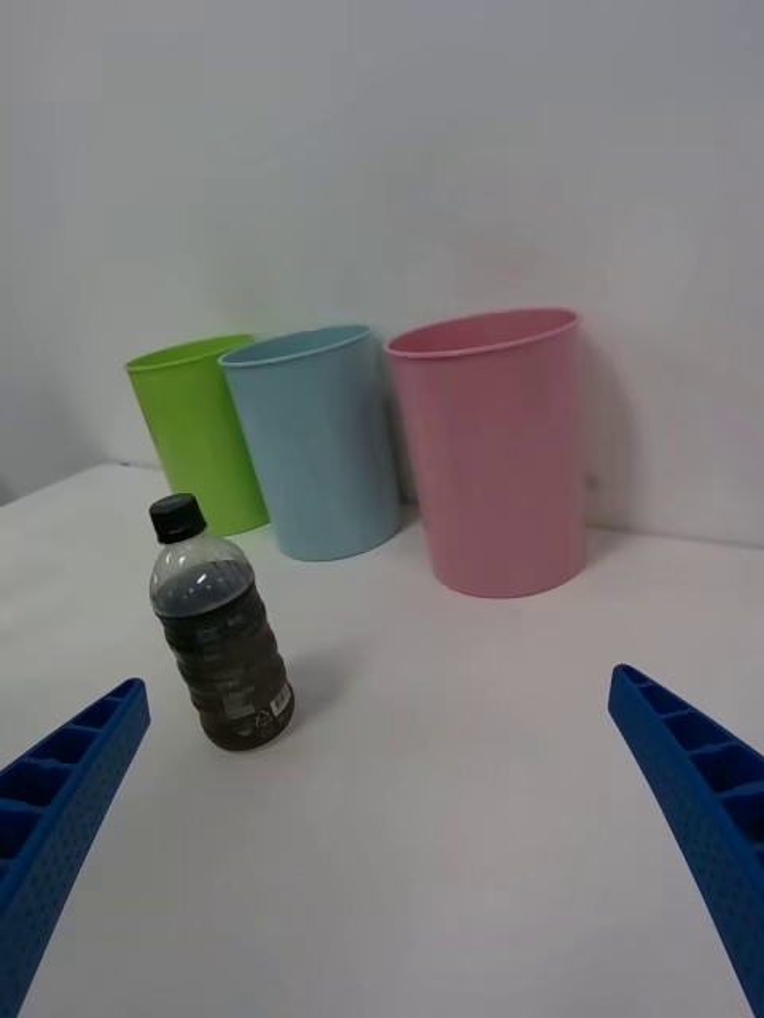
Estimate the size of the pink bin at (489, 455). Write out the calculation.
True size ≈ 26.5 cm
Opposite edges: (479, 315), (514, 596)
Apparent size = sqrt((514 - 479)^2 + (596 - 315)^2) = 283 px
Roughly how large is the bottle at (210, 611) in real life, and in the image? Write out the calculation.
True size ≈ 18.6 cm
Opposite edges: (171, 495), (256, 748)
Apparent size = sqrt((256 - 171)^2 + (748 - 495)^2) = 267 px
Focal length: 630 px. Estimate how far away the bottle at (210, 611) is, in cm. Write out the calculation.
Distance from the camera = focal length * true size / apparent size = 630 * 18.6 / 267 = 43.9 cm
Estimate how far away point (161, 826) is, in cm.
39.4
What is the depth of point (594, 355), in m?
0.57
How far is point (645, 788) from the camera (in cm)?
35.5
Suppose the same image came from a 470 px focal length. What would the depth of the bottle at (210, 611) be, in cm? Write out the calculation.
Distance from the camera = focal length * true size / apparent size = 470 * 18.6 / 267 = 32.7 cm
